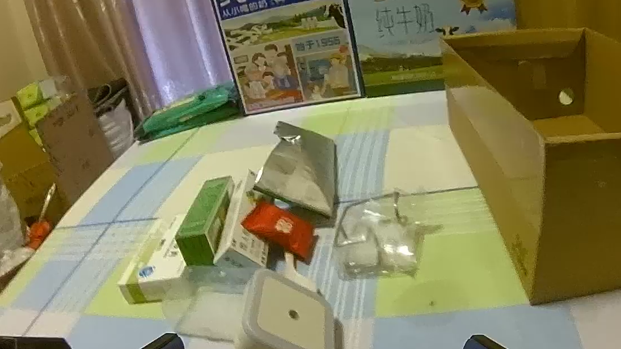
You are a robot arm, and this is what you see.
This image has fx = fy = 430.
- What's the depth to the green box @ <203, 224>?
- 364 millimetres
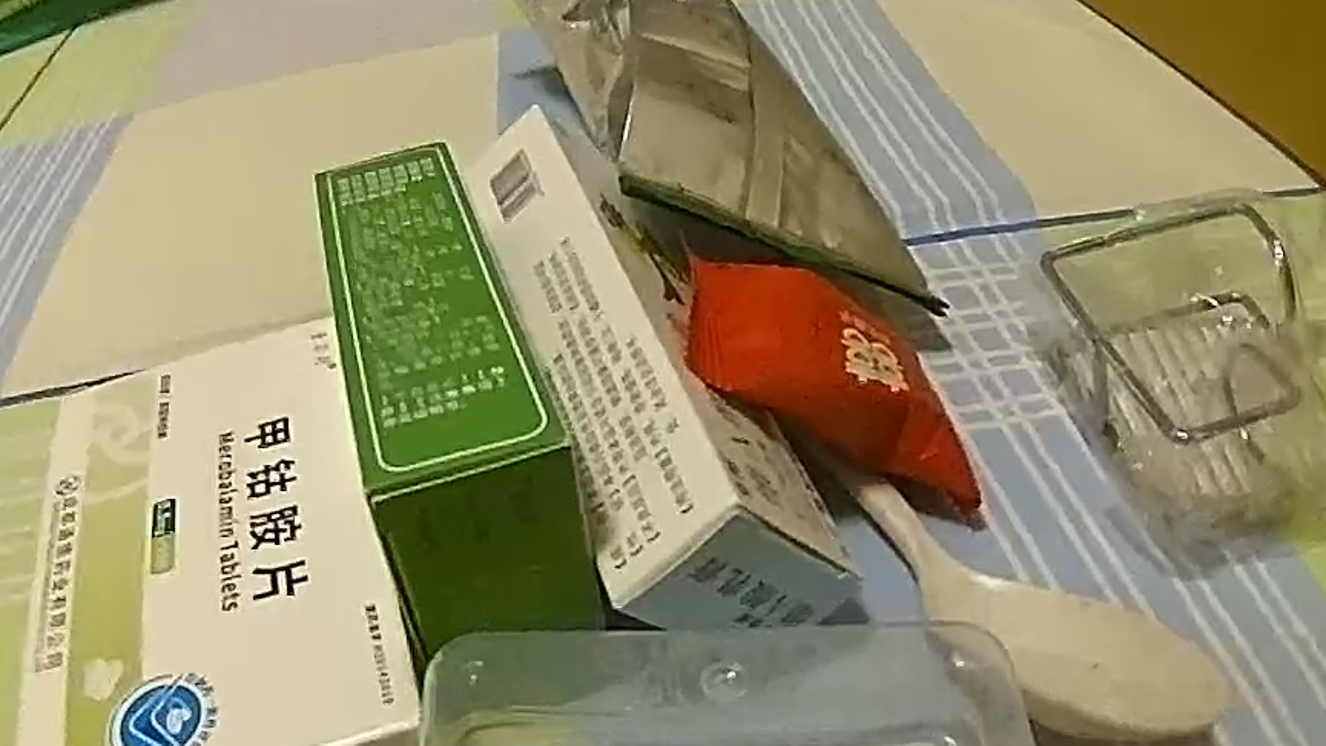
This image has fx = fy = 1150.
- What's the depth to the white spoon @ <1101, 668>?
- 181 millimetres
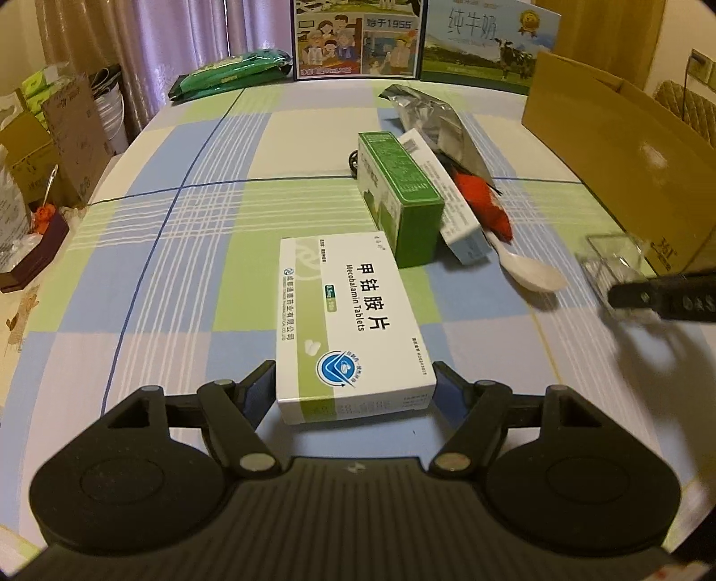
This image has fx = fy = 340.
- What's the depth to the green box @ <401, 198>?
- 201 millimetres
